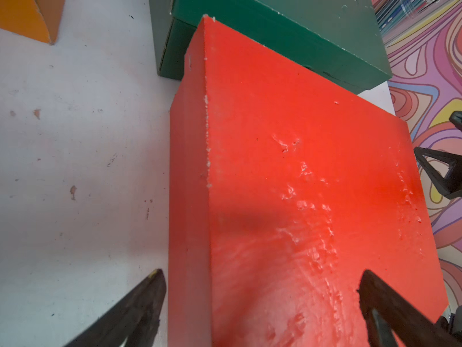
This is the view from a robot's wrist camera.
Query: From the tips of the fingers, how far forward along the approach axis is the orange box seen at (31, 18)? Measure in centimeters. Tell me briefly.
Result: Still 11.3 cm.
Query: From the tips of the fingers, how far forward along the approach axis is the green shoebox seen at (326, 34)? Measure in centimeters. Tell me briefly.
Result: Still 18.3 cm.
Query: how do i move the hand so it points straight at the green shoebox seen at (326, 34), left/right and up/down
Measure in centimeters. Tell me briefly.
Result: I'd say 7.2 cm right and 11.6 cm up.
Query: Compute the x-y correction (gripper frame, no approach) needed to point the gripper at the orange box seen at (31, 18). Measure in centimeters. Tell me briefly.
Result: The gripper should go 16.8 cm left and 11.7 cm up.
